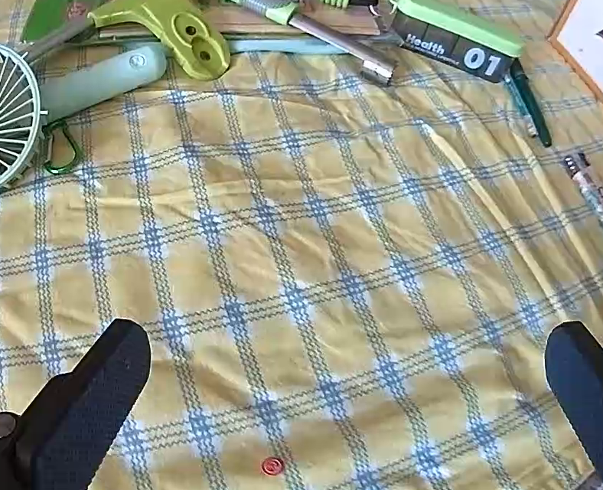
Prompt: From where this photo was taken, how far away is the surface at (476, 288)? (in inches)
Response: Roughly 9.2 in.

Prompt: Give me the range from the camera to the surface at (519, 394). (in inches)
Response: Looks like 8.2 in.

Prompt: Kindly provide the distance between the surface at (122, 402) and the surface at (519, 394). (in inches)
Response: Roughly 7.4 in.

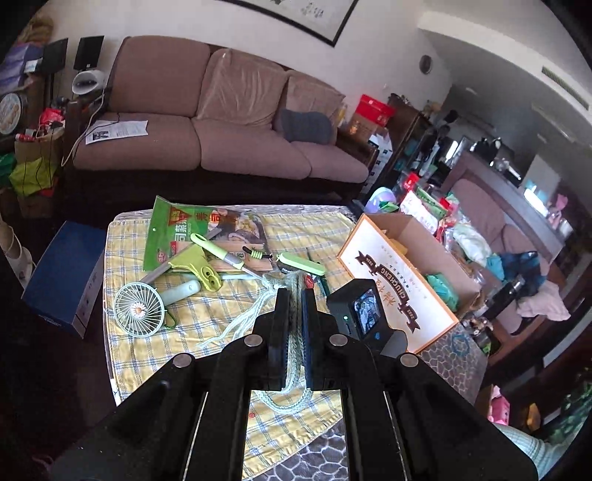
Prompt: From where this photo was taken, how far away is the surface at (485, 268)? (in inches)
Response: Roughly 45.8 in.

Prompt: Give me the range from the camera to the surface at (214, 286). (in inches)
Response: Looks like 15.5 in.

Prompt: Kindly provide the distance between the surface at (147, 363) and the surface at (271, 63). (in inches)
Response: Roughly 69.2 in.

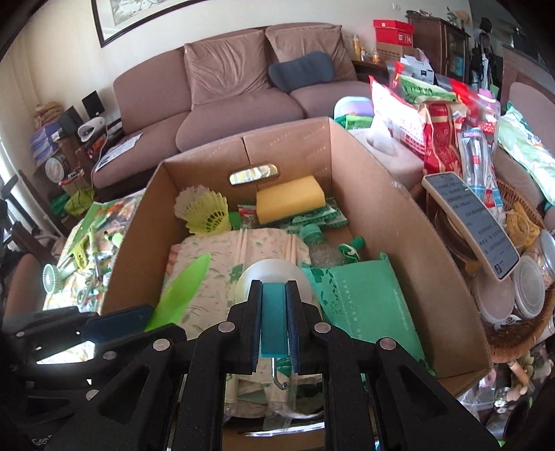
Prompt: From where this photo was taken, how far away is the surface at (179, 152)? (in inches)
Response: Roughly 36.9 in.

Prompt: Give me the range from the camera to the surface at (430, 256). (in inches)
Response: Looks like 5.1 in.

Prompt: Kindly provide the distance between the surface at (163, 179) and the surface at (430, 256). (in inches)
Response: Roughly 13.3 in.

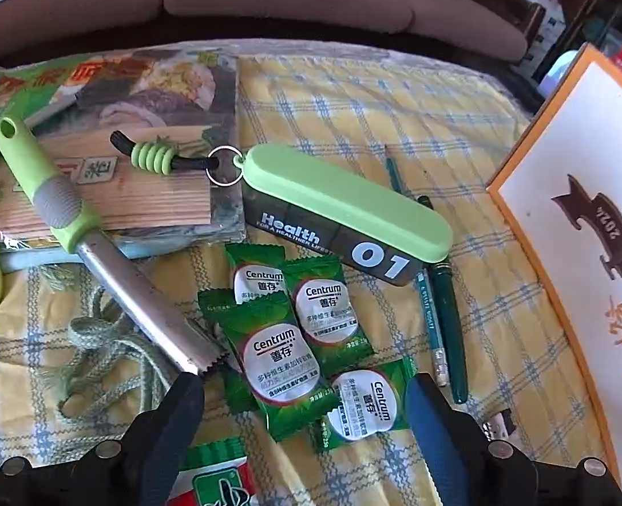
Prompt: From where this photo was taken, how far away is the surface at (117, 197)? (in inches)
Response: Roughly 6.0 in.

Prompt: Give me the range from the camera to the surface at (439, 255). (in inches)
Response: Looks like 6.3 in.

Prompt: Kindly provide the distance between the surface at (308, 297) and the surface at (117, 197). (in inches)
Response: Roughly 4.1 in.

